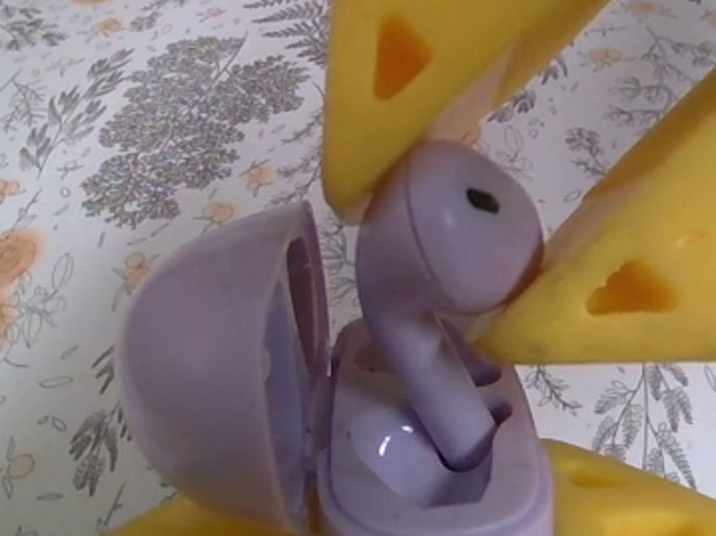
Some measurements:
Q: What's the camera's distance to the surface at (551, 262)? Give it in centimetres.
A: Approx. 6.2 cm
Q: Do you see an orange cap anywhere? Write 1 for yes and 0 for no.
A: 0
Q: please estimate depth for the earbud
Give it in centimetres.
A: Approx. 6.1 cm
